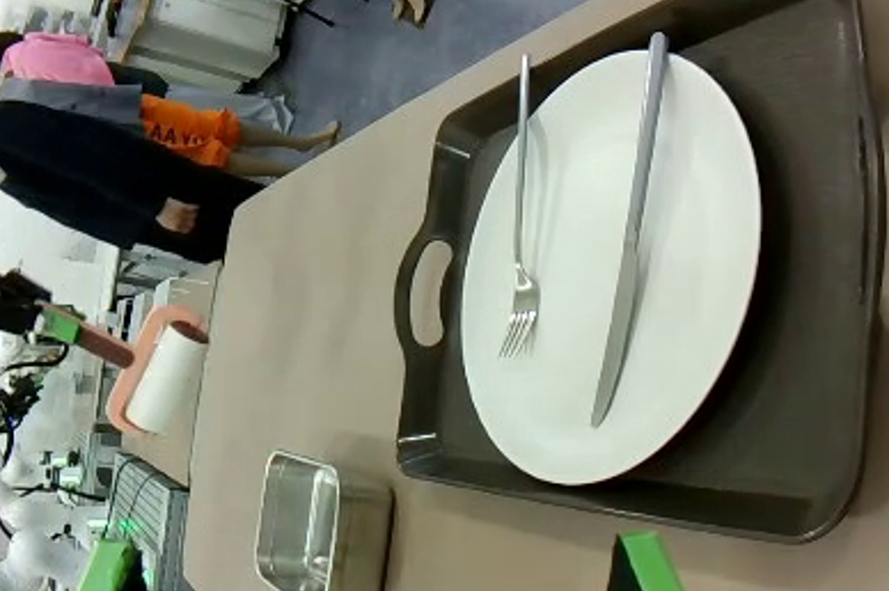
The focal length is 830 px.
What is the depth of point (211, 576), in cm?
108.6
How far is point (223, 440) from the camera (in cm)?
114.2
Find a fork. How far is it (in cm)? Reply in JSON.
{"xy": [521, 308], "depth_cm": 54.2}
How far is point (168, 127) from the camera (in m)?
3.147
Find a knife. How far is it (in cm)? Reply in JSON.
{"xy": [633, 232], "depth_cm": 44.6}
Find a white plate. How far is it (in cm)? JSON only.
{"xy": [690, 232], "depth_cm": 41.4}
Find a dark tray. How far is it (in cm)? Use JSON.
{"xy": [805, 232], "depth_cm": 36.1}
